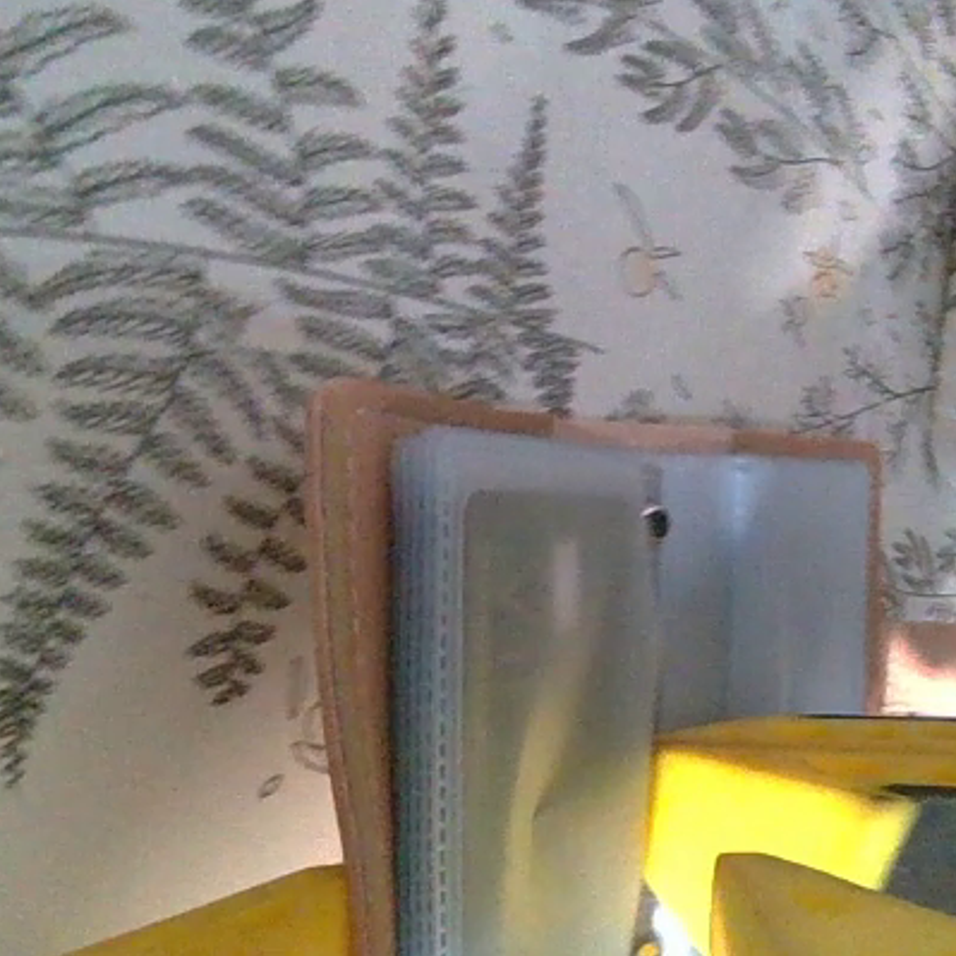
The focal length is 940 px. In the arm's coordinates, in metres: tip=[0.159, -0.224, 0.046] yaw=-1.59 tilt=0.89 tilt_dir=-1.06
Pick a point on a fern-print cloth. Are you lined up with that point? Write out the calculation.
Fern-print cloth: at (75, 233)
Spot straight below the gripper: (490, 887)
Gap right in the picture ≈ -0.030 m
Gap up in the picture ≈ 0.068 m
Picture right, in the arm's axes = (cos(yaw), sin(yaw)) = (cos(-1.59), sin(-1.59)) = (-0.019, -1.000)
Picture up, in the arm's axes = (-sin(yaw), cos(yaw)) = (1.000, -0.019)
Move = gap right × picture right + gap up × picture up = -0.030 × (-0.019, -1.000) + 0.068 × (1.000, -0.019) = (0.069, 0.029) m
Target = tip + move = (0.159, -0.224) + (0.069, 0.029) = (0.228, -0.195) m
Length of the move = √(0.069² + 0.029²) = 0.075 m
Lined up (within 0.02 m)? 0.075 ≥ 0.02, so no
